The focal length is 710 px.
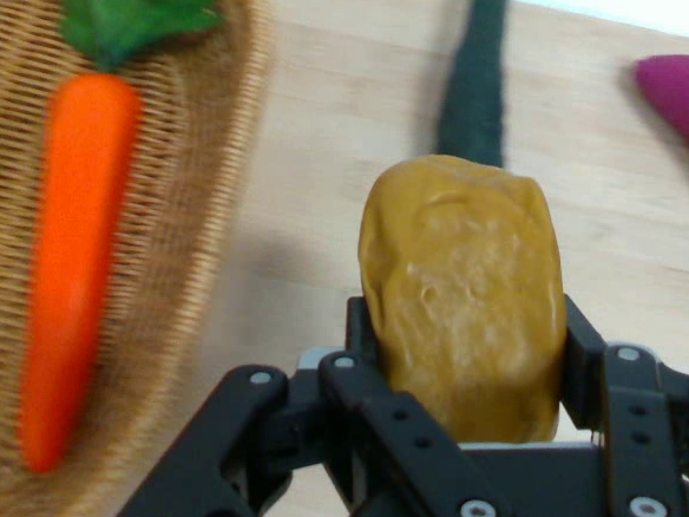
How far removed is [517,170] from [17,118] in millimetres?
253

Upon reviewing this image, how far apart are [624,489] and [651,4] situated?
15.24 inches

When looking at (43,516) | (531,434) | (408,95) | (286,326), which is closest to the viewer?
(531,434)

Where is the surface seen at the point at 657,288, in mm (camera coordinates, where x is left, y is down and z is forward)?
(-153, 15, 351)

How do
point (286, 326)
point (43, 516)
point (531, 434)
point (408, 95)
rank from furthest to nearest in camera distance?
point (408, 95), point (286, 326), point (43, 516), point (531, 434)

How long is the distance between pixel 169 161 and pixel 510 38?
198 millimetres

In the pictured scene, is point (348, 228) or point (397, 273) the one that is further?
point (348, 228)

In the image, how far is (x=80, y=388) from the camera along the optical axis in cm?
30.3

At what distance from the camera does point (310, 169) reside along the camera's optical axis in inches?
14.18

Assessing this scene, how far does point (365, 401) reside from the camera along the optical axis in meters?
0.123

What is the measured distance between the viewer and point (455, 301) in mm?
161

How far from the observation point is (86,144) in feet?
1.036

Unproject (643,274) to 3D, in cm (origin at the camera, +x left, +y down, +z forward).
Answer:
(-14.7, 0.8, 35.3)

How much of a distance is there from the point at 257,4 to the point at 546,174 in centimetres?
16.8

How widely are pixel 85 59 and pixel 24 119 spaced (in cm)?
4.4

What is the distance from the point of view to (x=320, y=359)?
0.159 m

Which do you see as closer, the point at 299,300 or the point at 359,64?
the point at 299,300

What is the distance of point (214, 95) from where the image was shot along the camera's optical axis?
0.358 meters

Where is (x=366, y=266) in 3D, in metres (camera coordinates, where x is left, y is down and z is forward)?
(-0.005, 0.002, 0.175)

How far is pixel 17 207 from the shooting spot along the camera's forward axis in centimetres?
34.3

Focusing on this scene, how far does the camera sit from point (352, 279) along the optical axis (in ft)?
1.118

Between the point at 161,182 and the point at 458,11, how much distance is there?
0.192m

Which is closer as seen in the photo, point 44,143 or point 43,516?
point 43,516
